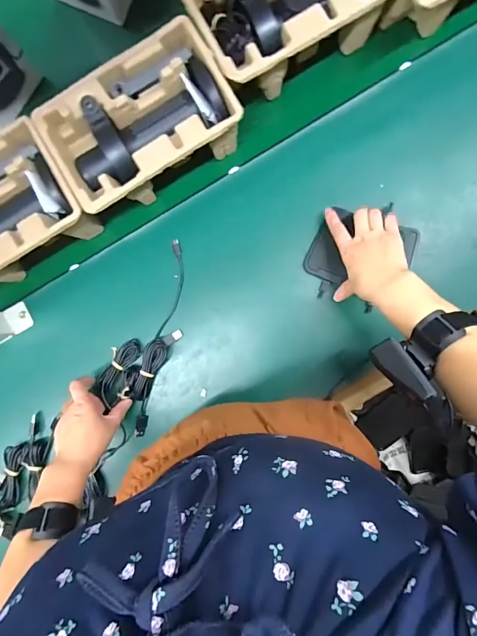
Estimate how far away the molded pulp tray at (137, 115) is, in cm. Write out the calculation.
Edges: (59, 170), (222, 74)
Physical span ≈ 25.5 cm
Span in pixels = √((222 - 59)² + (170 - 74)²) = 189 px
Focal length ≈ 380 px
Depth = focal length · physical span / span in pixels = 380 · 25.5 / 189 = 51.3 cm
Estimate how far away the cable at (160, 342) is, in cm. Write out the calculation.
Edges: (182, 256), (134, 435)
Physical span ≈ 26.8 cm
Span in pixels = √((182 - 134)² + (435 - 256)²) = 185 px
Depth = focal length · physical span / span in pixels = 380 · 26.8 / 185 = 55.0 cm
